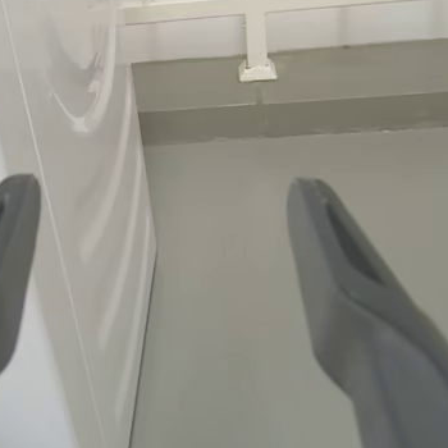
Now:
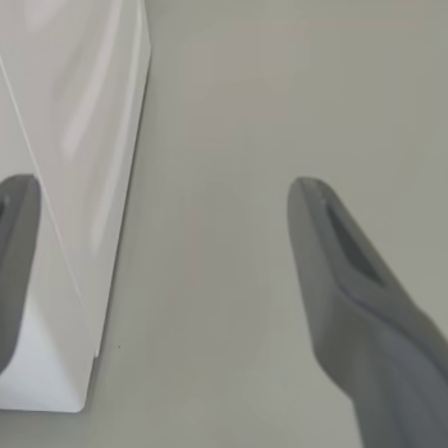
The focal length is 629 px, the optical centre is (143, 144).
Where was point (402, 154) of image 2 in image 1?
hidden
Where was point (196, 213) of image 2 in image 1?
[196, 389]
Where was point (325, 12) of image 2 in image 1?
hidden
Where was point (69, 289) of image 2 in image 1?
out of view
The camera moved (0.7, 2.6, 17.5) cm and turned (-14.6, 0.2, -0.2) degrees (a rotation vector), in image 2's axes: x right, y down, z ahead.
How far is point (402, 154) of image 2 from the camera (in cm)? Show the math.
In image 1: hidden, so can't triangulate
Estimated depth ≈ 58.5 cm
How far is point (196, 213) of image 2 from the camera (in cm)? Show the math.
In image 1: (196, 389)
Lens distortion: small
With the camera's turn undone = (196, 389) rotated by (14.6, -0.2, 0.2) degrees = (190, 218)
Shift in x = 190 − 196 = -6 px, too small to triangulate
Estimated depth ≈ 56.4 cm
